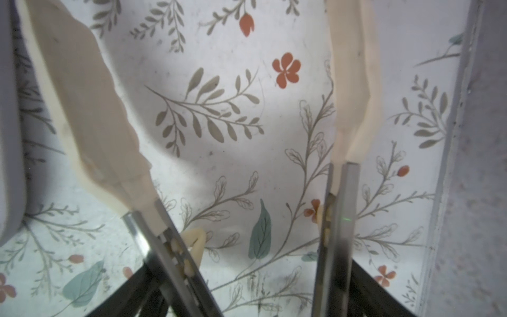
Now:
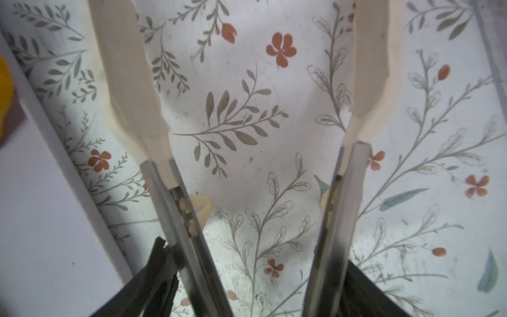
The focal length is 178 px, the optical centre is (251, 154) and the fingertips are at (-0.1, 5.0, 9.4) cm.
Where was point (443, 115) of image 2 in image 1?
[386, 206]
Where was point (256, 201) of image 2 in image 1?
[196, 195]
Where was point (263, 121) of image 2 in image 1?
[238, 125]
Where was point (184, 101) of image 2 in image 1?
[172, 61]
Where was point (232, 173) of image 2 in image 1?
[185, 157]
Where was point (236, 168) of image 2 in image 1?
[192, 154]
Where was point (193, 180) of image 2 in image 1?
[144, 142]
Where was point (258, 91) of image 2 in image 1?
[247, 95]
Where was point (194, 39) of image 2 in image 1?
[211, 8]
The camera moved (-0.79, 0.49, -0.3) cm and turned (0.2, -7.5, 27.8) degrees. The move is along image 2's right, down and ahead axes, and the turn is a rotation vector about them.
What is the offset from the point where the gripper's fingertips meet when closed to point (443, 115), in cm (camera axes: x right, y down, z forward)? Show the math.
Same point in image 1: (386, 206)
Lens distortion: small, but non-square pixels can throw off triangulation
Depth ≈ 10.1 cm
Right of the camera ≈ 11.0 cm
Down from the camera ≈ -2.1 cm
Offset = (right, down, depth) - fingertips = (11.0, -2.1, 10.1) - (-0.1, 5.0, 9.4) = (11.1, -7.1, 0.7) cm
Would closing now pinch that exact spot? no
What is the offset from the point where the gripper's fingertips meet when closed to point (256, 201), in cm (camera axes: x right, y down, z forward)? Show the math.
Same point in image 1: (196, 195)
Lens distortion: small
Corrected for the turn = (196, 195) rotated by (-0.2, 7.5, -27.8) degrees = (244, 210)
Disparity in x = 244 - 256 = -12 px
Pixels from centre = 244 - 251 = -7 px
Depth = (focal length * move right - pixels from centre * move ahead) / disparity = (178 * (-0.79) - (-7) * (-0.3)) / (-12) = (-140.62 - 2.1) / (-12) = -142.72 / (-12) = 11.9 cm
Right of the camera ≈ 0.3 cm
Down from the camera ≈ 2.9 cm
Offset = (right, down, depth) - fingertips = (0.3, 2.9, 11.9) - (-0.1, 5.0, 9.4) = (0.4, -2.1, 2.5) cm
Would closing now pinch that exact spot? no
